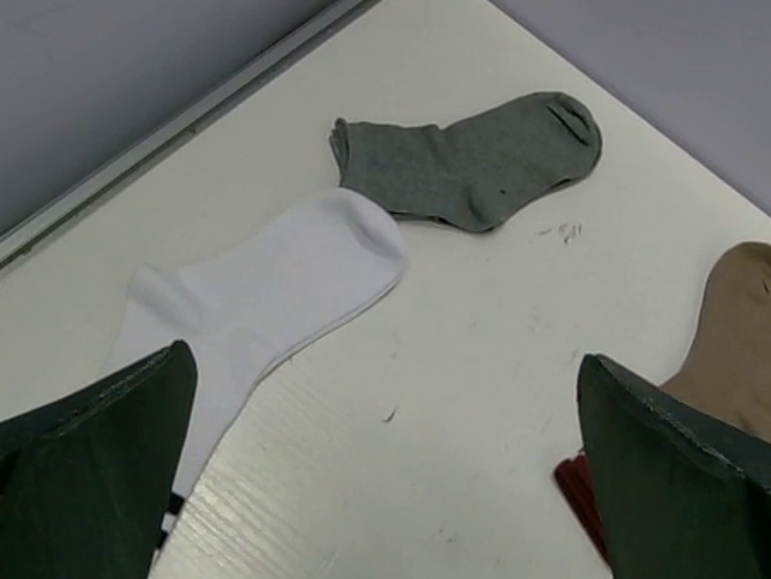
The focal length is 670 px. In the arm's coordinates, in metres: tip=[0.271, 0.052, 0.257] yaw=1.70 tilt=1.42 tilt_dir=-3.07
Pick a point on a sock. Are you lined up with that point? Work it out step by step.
Sock: at (461, 175)
Going straight down, the gripper lands at: (242, 543)
Error right in the image ≈ 0.122 m
Error up in the image ≈ 0.266 m
Image right, in the arm's axes = (cos(yaw), sin(yaw)) = (cos(1.70), sin(1.70)) = (-0.129, 0.992)
Image up, in the arm's axes = (-sin(yaw), cos(yaw)) = (-0.992, -0.129)
Move = error right × image right + error up × image up = 0.122 × (-0.129, 0.992) + 0.266 × (-0.992, -0.129) = (-0.280, 0.087) m
Target = tip + move = (0.271, 0.052) + (-0.280, 0.087) = (-0.009, 0.139) m
Length of the move = √((-0.280)² + 0.087²) = 0.293 m
Lined up (within 0.02 m)? 0.293 ≥ 0.02, so no
